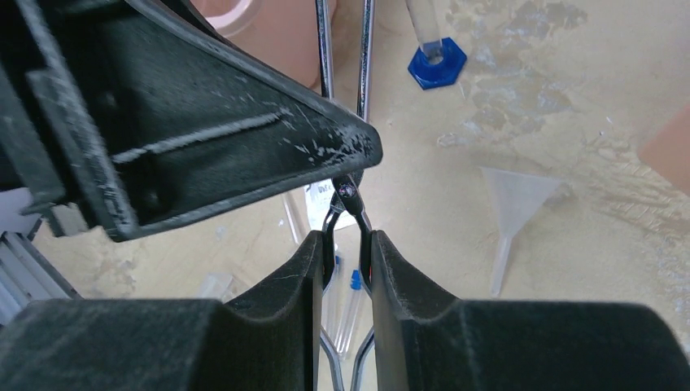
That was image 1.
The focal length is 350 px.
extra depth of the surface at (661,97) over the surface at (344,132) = 16.0 cm
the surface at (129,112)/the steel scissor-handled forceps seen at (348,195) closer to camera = the surface at (129,112)
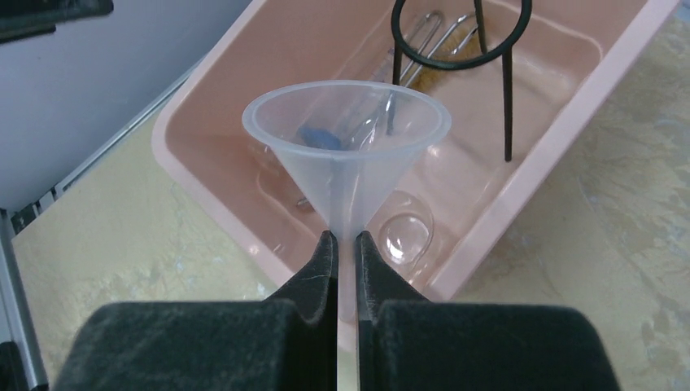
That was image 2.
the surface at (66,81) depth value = 41.1 cm
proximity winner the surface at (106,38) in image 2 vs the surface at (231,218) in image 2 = the surface at (231,218) in image 2
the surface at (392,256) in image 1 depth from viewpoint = 11.1 cm
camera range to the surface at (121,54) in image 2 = 42.4 cm
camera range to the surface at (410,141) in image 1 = 34.8 cm
